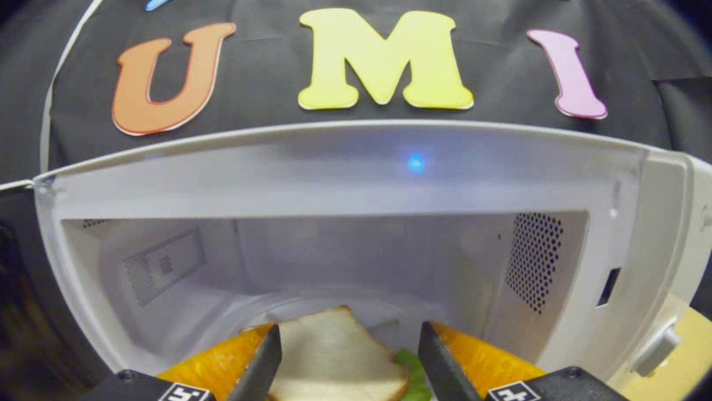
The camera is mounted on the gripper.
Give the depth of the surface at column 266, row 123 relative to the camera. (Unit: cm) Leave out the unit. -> 50.8
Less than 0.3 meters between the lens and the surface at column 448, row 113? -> no
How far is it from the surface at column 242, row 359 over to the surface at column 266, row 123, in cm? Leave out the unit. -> 50.1
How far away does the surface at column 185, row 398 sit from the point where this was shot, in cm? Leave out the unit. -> 5.2
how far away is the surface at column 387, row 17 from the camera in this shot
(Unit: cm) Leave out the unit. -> 51.5
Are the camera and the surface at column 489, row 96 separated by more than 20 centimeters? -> yes
